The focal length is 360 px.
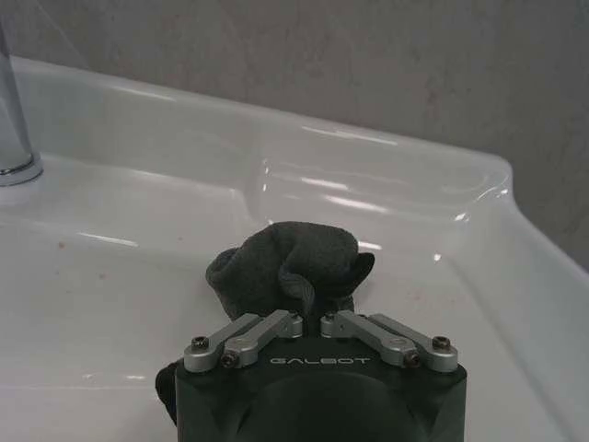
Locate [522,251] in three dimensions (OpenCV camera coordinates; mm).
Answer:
(165, 20, 253)

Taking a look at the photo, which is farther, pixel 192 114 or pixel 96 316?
pixel 192 114

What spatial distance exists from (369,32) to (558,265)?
0.211 m

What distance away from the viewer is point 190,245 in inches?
9.65

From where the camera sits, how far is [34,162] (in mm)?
268

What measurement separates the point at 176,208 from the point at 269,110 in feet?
0.351

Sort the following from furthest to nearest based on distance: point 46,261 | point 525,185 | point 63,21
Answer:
point 525,185 → point 63,21 → point 46,261

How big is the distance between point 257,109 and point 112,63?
12.0 cm

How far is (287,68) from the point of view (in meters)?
0.286

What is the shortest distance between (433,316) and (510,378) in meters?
0.051

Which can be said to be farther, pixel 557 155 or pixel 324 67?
pixel 557 155

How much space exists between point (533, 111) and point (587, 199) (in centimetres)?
12.4

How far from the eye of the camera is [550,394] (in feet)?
0.589

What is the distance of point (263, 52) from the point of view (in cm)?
27.9

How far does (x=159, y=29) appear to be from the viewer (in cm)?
27.0

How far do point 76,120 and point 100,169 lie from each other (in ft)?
0.136

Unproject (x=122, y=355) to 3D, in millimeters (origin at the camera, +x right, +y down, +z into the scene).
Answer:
(-105, 83, 224)

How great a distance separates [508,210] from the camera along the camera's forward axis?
28.3cm

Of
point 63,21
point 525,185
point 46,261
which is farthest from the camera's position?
point 525,185

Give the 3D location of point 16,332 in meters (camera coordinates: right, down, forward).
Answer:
(-0.172, 0.068, 0.223)

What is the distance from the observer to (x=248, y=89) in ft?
0.964

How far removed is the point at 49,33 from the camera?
10.63 inches

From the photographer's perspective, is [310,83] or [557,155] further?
[557,155]
